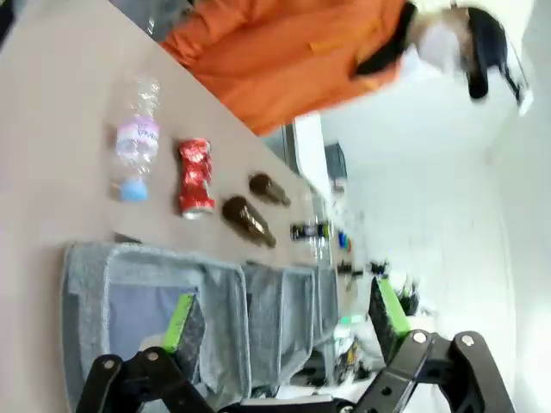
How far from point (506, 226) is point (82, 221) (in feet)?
12.98

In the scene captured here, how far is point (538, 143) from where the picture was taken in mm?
2153

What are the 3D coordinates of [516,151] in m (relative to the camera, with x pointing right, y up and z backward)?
(2.567, 0.644, -2.576)

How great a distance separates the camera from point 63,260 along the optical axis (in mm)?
267

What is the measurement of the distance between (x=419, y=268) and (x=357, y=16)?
3.30 m

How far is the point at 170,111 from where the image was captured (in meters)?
0.48

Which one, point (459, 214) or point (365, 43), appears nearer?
point (365, 43)

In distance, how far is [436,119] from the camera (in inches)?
111.37

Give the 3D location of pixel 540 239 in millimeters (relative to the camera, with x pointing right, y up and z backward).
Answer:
(2606, -278, -2273)

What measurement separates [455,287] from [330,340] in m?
2.05

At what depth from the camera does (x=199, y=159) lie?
0.48 metres

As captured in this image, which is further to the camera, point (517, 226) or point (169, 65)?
point (517, 226)

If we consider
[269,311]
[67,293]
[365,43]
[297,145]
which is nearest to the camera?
[67,293]

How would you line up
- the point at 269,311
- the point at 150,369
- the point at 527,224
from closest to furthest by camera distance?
1. the point at 150,369
2. the point at 269,311
3. the point at 527,224

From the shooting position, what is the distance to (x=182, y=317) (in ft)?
0.37

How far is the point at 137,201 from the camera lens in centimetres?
39.0

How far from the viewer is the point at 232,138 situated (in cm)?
69.2

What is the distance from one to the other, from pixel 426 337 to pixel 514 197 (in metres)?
3.71

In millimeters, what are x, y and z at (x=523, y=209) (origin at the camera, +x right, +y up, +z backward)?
(2631, 20, -2570)

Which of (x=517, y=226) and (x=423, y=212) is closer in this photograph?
(x=517, y=226)

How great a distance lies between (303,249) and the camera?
42.52 inches

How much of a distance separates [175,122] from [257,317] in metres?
0.36

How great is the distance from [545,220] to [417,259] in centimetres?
156.7
